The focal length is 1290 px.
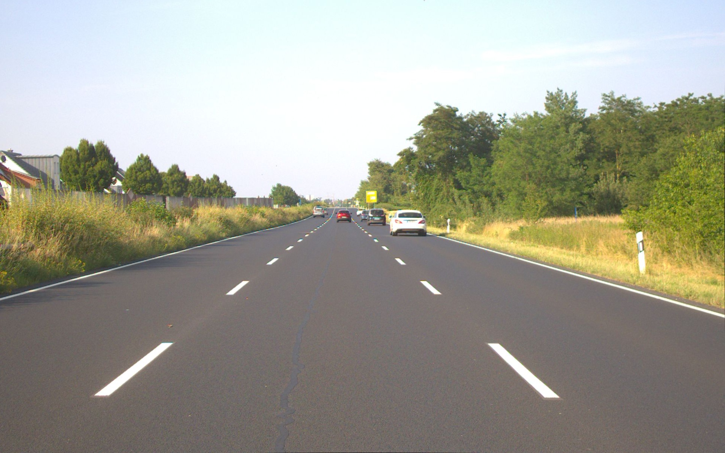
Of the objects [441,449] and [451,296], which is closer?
[441,449]

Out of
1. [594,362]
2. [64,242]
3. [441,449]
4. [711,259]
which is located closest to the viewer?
[441,449]

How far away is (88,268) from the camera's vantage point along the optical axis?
1108 inches

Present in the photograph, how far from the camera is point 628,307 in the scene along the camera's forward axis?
1959cm

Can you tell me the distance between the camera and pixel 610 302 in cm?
2041

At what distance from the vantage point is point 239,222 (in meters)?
71.9

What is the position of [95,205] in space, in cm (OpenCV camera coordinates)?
(-700, -44, 3420)

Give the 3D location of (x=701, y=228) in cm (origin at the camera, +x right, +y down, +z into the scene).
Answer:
(1105, 22, 4190)

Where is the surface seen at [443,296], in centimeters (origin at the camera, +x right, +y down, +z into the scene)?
(140, 124, 2184)

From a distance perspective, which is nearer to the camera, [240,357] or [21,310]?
[240,357]

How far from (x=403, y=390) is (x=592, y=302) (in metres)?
10.3

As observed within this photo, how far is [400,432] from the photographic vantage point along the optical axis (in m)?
8.70

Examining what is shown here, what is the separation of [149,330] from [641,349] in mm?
5879

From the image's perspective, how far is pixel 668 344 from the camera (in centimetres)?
1447

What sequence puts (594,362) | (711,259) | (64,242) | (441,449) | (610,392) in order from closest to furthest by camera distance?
(441,449) → (610,392) → (594,362) → (64,242) → (711,259)

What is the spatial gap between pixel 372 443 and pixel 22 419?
265 centimetres

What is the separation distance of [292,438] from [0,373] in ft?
14.5

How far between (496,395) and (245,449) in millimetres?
3025

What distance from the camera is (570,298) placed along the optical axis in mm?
21485

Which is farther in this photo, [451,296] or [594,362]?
[451,296]

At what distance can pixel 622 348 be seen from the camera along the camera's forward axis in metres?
14.1

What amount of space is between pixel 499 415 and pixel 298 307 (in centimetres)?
994

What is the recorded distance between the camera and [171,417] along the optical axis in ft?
30.8
